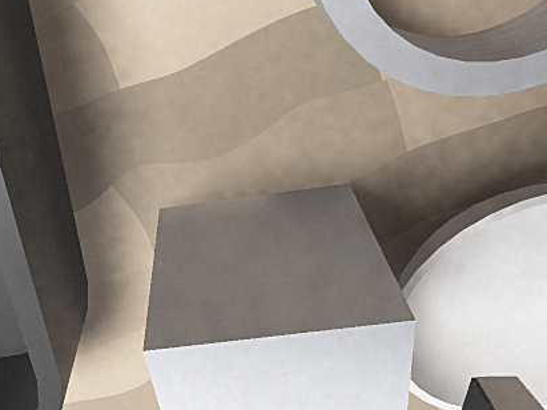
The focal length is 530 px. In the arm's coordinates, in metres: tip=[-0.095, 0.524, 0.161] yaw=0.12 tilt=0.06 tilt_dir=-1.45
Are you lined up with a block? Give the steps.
Block: at (276, 329)
Spot straight below the gripper: (204, 183)
Offset right in the image: about 0.016 m
Offset up in the image: about -0.005 m
Image right, in the arm's axes = (cos(yaw), sin(yaw)) = (cos(0.12), sin(0.12)) = (0.993, 0.120)
Image up, in the arm's axes = (-sin(yaw), cos(yaw)) = (-0.120, 0.993)
Move = offset right * image right + offset up * image up = 0.016 * (0.993, 0.120) + (-0.005) * (-0.120, 0.993) = (0.016, -0.003) m
Goal = tip + move = (-0.095, 0.524) + (0.016, -0.003) = (-0.079, 0.521) m
Length of the move = sqrt(0.016^2 + (-0.003)^2) = 0.016 m
Lined up (within 0.02 m)? 0.016 < 0.02, so yes
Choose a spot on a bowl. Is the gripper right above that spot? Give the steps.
Bowl: at (526, 294)
Spot straight below the gripper: (204, 183)
Offset right in the image: about 0.115 m
Offset up in the image: about -0.047 m
Image right, in the arm's axes = (cos(yaw), sin(yaw)) = (cos(0.12), sin(0.12)) = (0.993, 0.120)
Image up, in the arm's axes = (-sin(yaw), cos(yaw)) = (-0.120, 0.993)
Move = offset right * image right + offset up * image up = 0.115 * (0.993, 0.120) + (-0.047) * (-0.120, 0.993) = (0.120, -0.033) m
Goal = tip + move = (-0.095, 0.524) + (0.120, -0.033) = (0.025, 0.491) m
Length of the move = sqrt(0.120^2 + (-0.033)^2) = 0.124 m
Lined up (within 0.02 m)? 0.124 >= 0.02, so no
